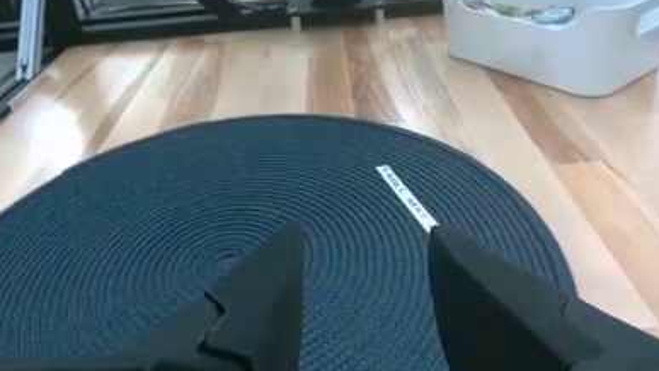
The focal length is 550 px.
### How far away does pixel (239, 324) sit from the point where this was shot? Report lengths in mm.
67 millimeters, roughly.

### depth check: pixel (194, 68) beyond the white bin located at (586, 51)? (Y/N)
Y

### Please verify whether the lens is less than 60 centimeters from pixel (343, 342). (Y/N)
Y

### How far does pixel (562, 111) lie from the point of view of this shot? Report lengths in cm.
45.7 centimeters from the camera.

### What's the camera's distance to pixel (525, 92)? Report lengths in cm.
49.3 centimeters, roughly.

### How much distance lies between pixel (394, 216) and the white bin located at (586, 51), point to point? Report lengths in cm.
approx 24.0 centimeters

